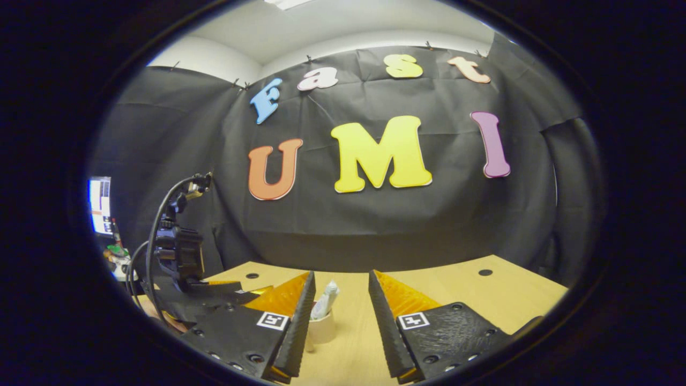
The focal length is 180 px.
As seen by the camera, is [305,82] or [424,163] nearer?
[424,163]

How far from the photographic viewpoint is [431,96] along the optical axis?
547 millimetres

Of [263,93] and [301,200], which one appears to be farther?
[263,93]

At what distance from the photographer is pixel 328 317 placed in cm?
24.4

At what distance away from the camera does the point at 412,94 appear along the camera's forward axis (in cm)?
57.8

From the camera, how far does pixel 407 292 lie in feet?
0.311

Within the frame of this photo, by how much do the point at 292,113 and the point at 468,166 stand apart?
2.702 ft

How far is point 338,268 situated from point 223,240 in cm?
72.3

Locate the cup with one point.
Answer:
[321,328]

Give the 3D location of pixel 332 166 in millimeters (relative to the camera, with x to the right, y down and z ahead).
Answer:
(-51, -136, 666)

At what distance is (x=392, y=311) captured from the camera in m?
0.073

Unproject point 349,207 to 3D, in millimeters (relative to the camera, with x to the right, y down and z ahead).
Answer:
(13, 45, 627)

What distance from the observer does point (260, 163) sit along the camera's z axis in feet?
2.496

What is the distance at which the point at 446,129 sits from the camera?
0.516m

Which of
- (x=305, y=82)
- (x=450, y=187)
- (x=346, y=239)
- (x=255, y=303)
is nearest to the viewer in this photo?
(x=255, y=303)

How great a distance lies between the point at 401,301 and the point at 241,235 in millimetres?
901

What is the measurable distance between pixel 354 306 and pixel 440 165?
568mm

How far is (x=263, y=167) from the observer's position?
75.4cm
